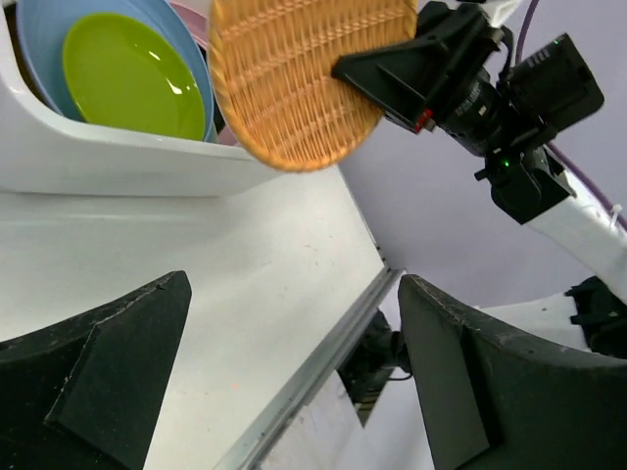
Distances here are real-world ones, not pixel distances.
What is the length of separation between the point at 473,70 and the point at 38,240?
403 mm

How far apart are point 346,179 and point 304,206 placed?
0.254 m

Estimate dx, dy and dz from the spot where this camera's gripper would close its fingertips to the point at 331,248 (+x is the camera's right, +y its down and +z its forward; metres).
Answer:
(0.053, 0.001, 0.575)

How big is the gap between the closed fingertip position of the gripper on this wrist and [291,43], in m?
0.176

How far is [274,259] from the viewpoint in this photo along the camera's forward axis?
592 millimetres

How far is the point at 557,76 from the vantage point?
11.83 inches

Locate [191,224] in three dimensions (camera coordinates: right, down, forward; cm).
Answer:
(-14.6, -1.8, 49.1)

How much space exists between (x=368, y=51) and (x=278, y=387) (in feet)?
1.383

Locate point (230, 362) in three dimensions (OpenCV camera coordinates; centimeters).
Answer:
(-9.2, 15.2, 47.0)

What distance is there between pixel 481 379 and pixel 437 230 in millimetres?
826

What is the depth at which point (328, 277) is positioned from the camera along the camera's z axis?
2.250 ft

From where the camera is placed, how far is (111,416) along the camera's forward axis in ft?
0.306

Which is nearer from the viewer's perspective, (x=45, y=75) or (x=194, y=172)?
(x=45, y=75)

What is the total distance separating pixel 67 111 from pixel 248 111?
0.580 feet

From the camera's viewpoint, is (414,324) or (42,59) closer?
(414,324)

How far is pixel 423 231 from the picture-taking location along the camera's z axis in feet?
2.878

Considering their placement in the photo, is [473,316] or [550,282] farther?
[550,282]

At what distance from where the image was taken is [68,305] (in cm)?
35.3

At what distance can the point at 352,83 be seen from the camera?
28.4cm

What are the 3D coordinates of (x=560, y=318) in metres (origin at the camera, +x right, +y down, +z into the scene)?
(0.333, 0.105, 0.498)

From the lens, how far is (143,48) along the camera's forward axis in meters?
0.393

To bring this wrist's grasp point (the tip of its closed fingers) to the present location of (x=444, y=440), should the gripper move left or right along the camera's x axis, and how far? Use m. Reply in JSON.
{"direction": "right", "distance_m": 0.042}

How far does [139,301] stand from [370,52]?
24.6 cm

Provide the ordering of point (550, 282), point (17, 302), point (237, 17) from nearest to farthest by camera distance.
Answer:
point (237, 17) < point (17, 302) < point (550, 282)

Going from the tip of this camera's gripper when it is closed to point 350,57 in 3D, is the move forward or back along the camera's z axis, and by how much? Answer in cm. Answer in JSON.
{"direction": "forward", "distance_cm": 12.5}

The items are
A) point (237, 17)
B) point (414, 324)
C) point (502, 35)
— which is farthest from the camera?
point (502, 35)

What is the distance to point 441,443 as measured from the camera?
103 millimetres
